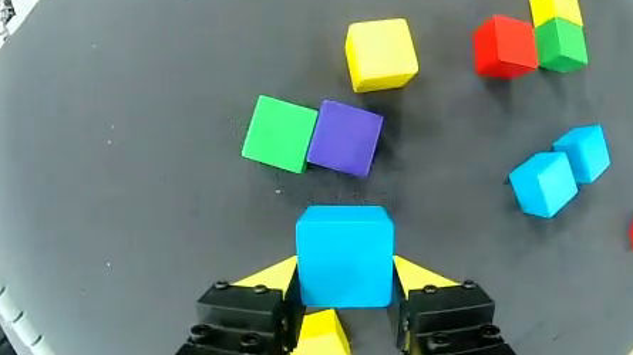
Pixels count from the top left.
To put a marker next to the yellow cube @ column 380, row 51 on the side nearest the green cube @ column 279, row 134, should it go on the left or right of the yellow cube @ column 380, row 51 in the photo? Answer: left
If fog creeps into the image from the bottom edge, which of the yellow cube @ column 380, row 51 or the green cube @ column 279, row 134 is swallowed first? Answer: the green cube
Suppose a depth sensor read the yellow cube @ column 380, row 51 as exactly as far away as the blue cube @ column 344, row 243, and the reading for the blue cube @ column 344, row 243 was accurate. Was the reading for the yellow cube @ column 380, row 51 too high or too low? Answer: too low
To stop the green cube @ column 279, row 134 from being pushed sideways into the yellow cube @ column 380, row 51, which side of the green cube @ column 279, row 134 should a stopper go on, right or left, as the camera sees it? Answer: right
